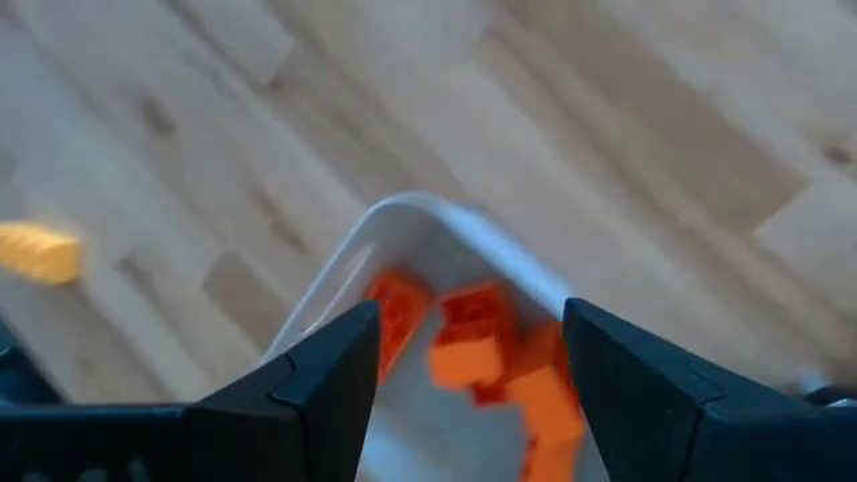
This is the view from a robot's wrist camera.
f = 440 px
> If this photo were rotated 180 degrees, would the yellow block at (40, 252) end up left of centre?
no
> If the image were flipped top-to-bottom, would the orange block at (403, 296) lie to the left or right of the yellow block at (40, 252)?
right
